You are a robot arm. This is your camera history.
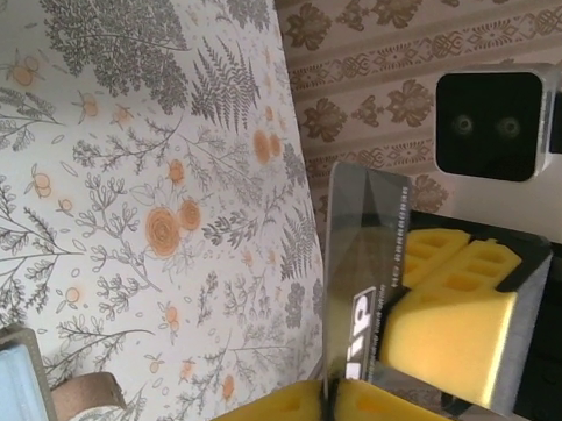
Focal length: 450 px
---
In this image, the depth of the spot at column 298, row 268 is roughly 60 centimetres.
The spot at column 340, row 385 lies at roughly 8 centimetres from the camera.
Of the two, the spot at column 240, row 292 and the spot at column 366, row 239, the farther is the spot at column 240, row 292.
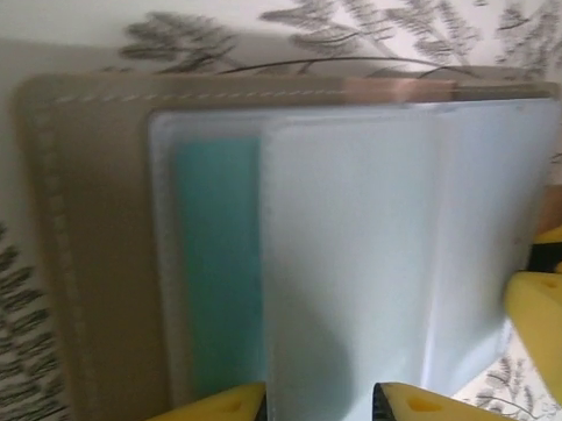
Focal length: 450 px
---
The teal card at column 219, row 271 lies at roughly 8 centimetres from the camera.
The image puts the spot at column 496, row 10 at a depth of 13 centimetres.
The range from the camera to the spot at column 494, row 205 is 13 centimetres.
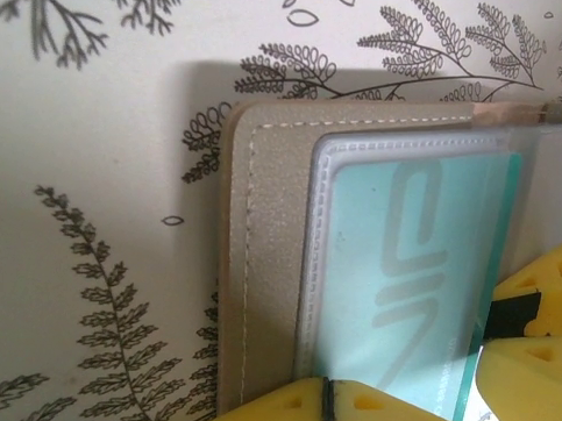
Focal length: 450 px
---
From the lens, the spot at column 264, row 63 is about 7 centimetres away.
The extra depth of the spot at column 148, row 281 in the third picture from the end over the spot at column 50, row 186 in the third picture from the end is 6 centimetres.
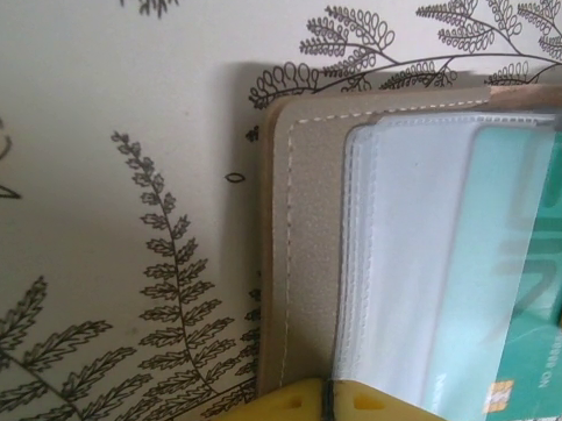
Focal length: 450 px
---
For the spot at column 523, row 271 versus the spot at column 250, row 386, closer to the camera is the spot at column 250, row 386.
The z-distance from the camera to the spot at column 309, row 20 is 7 centimetres.
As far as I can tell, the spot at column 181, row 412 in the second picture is 8 centimetres from the camera.
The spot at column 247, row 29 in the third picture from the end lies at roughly 9 centimetres from the camera.
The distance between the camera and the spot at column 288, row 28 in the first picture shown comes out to 72 centimetres.
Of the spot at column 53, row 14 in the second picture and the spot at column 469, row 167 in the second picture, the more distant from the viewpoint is the spot at column 469, row 167 in the second picture.
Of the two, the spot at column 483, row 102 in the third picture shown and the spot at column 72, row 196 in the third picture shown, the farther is the spot at column 483, row 102 in the third picture shown.
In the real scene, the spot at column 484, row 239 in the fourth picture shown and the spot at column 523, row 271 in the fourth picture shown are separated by 2 centimetres, point to point.
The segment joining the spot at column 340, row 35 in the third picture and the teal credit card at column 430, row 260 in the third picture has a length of 5 centimetres.
